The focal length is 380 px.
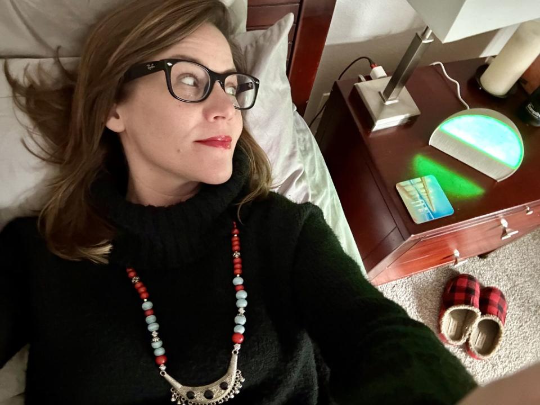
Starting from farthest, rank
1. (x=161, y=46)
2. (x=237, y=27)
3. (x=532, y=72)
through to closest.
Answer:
1. (x=532, y=72)
2. (x=237, y=27)
3. (x=161, y=46)

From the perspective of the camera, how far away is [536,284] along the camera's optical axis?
165 centimetres

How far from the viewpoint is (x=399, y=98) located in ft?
3.78

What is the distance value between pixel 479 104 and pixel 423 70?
22cm

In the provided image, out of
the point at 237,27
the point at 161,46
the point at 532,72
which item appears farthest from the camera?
the point at 532,72

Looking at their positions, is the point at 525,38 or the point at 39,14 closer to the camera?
the point at 39,14

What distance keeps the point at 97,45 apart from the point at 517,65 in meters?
1.14

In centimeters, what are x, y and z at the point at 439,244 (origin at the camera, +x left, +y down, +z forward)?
(-51, 13, 115)

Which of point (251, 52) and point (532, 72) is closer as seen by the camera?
point (251, 52)

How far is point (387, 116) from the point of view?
110cm

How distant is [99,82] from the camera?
2.43 feet

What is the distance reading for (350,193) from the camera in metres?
1.25

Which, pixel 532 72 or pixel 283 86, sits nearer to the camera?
pixel 283 86

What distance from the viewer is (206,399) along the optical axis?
2.42 feet

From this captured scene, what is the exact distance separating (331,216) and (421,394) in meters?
0.63

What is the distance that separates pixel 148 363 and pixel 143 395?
76 millimetres

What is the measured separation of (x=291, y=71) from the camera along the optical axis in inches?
48.3

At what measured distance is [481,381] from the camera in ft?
4.62

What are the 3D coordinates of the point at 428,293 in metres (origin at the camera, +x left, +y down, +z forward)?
(-0.66, 0.38, 1.58)

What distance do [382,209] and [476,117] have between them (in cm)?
35

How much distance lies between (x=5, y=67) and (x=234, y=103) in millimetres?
490

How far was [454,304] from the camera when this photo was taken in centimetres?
147

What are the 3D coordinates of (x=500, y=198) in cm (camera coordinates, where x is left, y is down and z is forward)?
(-62, -1, 103)
